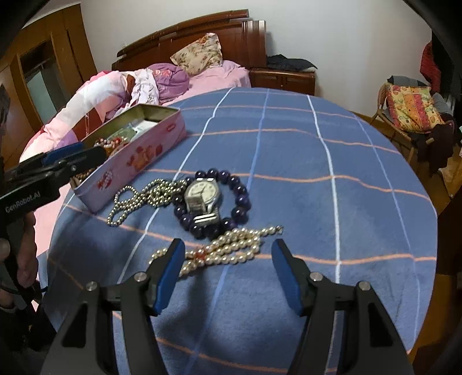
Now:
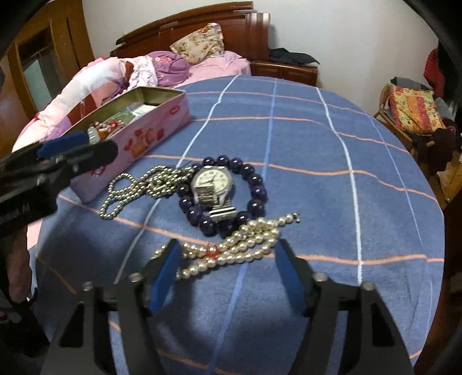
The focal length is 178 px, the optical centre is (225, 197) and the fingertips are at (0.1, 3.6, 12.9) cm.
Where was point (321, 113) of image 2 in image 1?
[309, 121]
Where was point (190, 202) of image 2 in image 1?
[183, 210]
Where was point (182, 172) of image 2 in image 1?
[177, 184]
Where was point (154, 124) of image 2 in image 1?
[153, 141]
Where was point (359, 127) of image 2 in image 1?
[347, 132]
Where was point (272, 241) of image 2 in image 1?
[254, 247]
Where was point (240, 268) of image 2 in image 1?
[224, 267]
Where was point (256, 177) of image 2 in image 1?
[240, 187]
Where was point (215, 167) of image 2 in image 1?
[205, 179]
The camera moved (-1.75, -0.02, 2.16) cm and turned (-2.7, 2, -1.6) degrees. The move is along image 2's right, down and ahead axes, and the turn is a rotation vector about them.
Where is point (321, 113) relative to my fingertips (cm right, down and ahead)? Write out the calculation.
Same point in image 1: (309, 121)
Lens distortion: too large to triangulate
Depth ≈ 22.9 cm
Right of the camera ≈ 15.3 cm
Down from the camera ≈ -13.3 cm
From the fingertips = (right, down, depth) - fingertips = (15.3, -13.3, 22.9) - (0.1, 3.6, 12.9) = (15.2, -16.9, 10.0) cm
Is that point where the fingertips would close? no
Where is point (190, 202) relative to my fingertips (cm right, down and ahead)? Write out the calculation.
Same point in image 1: (183, 210)
Lens distortion: small
With the camera's turn undone = (183, 210) rotated by (2.7, -2, 1.6) degrees = (176, 200)
Disparity in x = 176 - 190 = -14 px
Pixels from centre = 176 - 225 = -49 px
Depth = (focal length × move right - pixels from centre × move ahead) / disparity = (178 × (-1.75) - (-49) × 2.16) / (-14) = (-311.5 - (-105.84)) / (-14) = -205.66 / (-14) = 14.7 cm
Right of the camera = (x - centre x) × depth / focal length = (190 - 225) × 14.7 / 178 = -2.9 cm
Down from the camera = (y - centre y) × depth / focal length = (202 - 197) × 14.7 / 178 = 0.4 cm
From the fingertips = (right, down, depth) - fingertips = (-2.9, 0.4, 14.7) - (0.1, 3.6, 12.9) = (-3.0, -3.2, 1.8) cm
Is that point where the fingertips would close? no
